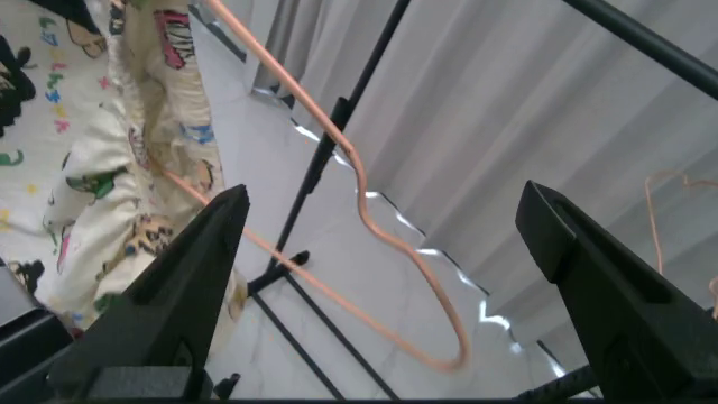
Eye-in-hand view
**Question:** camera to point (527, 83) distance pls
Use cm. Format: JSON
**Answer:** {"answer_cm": 123}

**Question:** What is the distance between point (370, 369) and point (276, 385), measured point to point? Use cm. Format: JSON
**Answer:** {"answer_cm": 32}

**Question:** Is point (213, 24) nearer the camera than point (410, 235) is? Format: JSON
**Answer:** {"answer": false}

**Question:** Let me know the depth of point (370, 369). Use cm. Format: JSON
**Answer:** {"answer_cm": 119}

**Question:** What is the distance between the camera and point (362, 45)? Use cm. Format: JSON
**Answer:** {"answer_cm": 157}

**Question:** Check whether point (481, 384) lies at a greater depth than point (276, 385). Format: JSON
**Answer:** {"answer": true}

